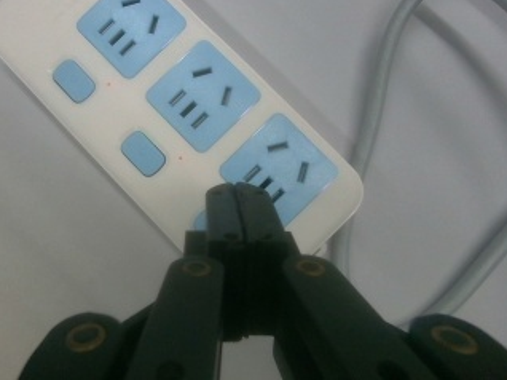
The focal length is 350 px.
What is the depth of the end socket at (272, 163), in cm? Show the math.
Physical size ≈ 3.3 cm
Edges: (249, 140), (309, 201)
Apparent size = √((309 − 249)² + (201 − 140)²) = 86 px
Depth = focal length × physical size / apparent size = 350 × 3.3 / 86 = 13.4 cm
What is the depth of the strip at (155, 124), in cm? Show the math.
Physical size ≈ 7.0 cm
Edges: (107, 173), (231, 49)
Apparent size = √((231 − 107)² + (173 − 49)²) = 175 px
Depth = focal length × physical size / apparent size = 350 × 7.0 / 175 = 14.0 cm
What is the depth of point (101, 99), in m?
0.140
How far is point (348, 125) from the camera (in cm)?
16.2
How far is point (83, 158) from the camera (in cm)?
16.9
